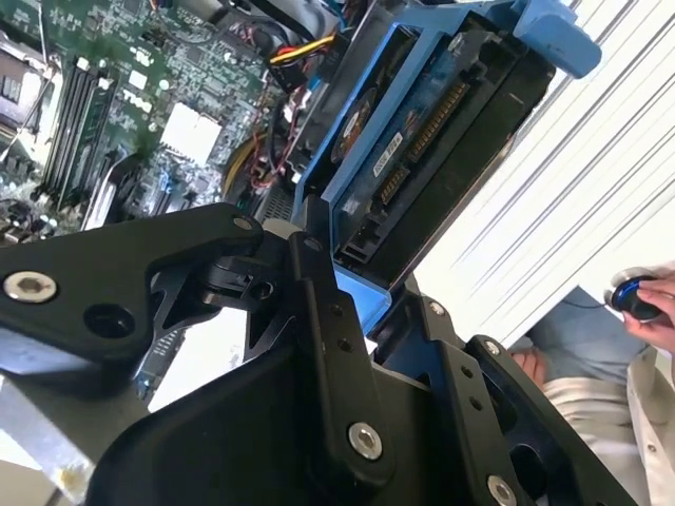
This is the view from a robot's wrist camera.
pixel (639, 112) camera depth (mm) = 394
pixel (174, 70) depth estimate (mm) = 364
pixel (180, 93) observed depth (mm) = 373
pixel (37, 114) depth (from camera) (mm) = 384
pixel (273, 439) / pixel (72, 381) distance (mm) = 31
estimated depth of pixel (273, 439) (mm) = 66
